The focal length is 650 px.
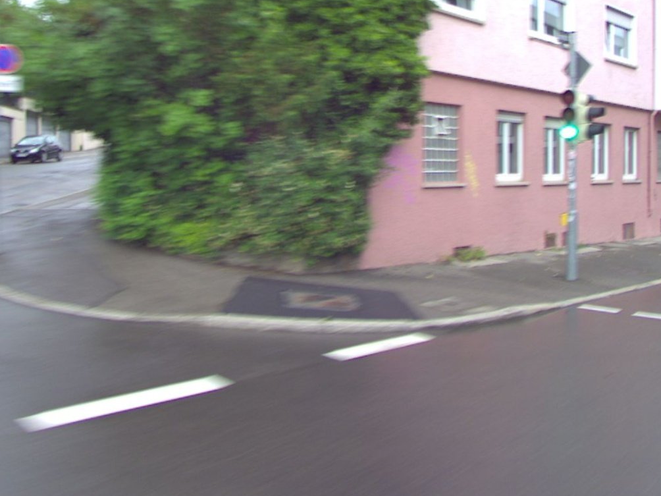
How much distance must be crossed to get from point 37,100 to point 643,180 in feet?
55.5

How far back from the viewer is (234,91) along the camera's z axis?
933 centimetres

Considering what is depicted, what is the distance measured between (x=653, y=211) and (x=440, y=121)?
11335mm

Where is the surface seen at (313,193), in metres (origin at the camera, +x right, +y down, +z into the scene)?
(-0.27, -0.75, 9.57)

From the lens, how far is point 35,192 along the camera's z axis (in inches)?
672

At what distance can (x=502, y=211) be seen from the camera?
1426cm

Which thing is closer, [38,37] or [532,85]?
[38,37]

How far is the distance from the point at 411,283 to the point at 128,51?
590cm

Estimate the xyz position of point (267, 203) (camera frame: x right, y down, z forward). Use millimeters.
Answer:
(-919, -619, 9493)

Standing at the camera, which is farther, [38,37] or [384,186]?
[384,186]

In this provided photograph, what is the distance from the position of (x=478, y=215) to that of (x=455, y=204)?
86 centimetres

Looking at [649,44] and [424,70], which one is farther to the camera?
[649,44]

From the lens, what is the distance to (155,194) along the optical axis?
9956mm

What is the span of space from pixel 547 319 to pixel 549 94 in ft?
16.3

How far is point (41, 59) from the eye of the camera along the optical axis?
1005 cm

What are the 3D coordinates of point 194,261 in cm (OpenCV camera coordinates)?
(-203, 20, 959)

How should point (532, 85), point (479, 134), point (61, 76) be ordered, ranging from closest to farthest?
point (61, 76)
point (479, 134)
point (532, 85)

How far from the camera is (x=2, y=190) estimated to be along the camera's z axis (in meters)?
17.2

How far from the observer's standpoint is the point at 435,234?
12.5 m

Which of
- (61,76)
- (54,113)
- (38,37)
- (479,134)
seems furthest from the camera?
(479,134)

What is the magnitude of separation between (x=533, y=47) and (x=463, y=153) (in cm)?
347

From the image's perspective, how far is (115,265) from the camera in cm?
886

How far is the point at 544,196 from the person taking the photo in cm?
1563
